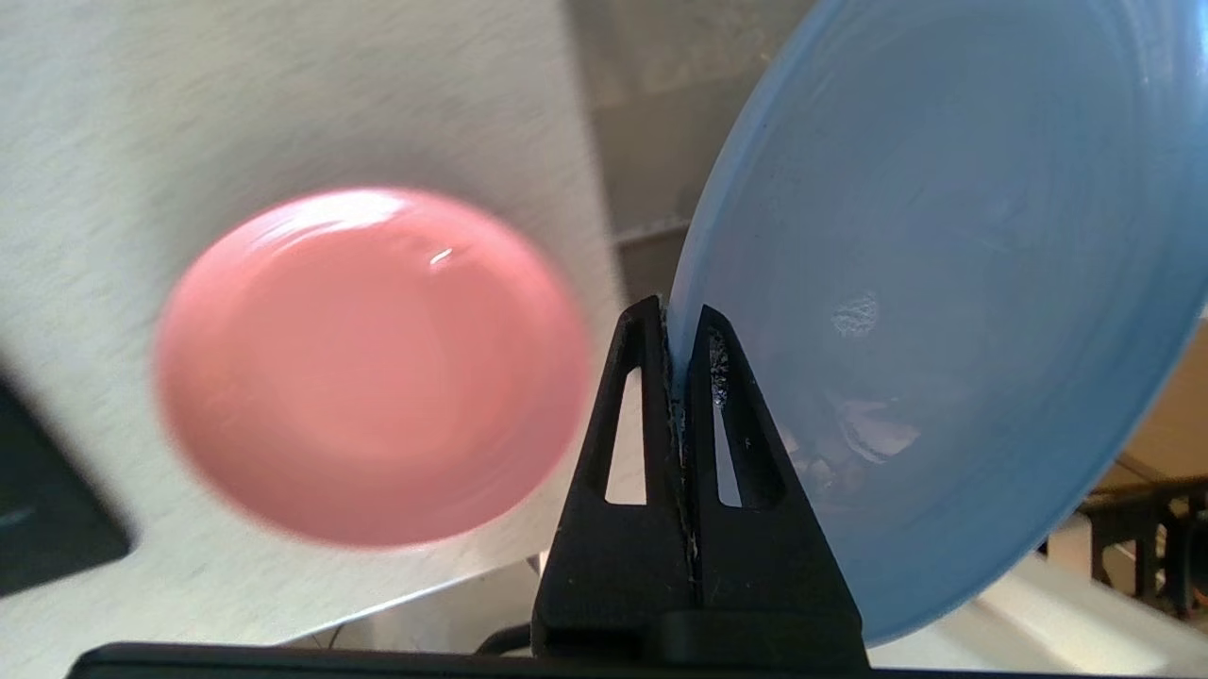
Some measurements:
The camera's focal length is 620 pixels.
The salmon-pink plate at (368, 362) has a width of 20.1 cm.
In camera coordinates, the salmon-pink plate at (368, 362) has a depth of 31.4 cm.
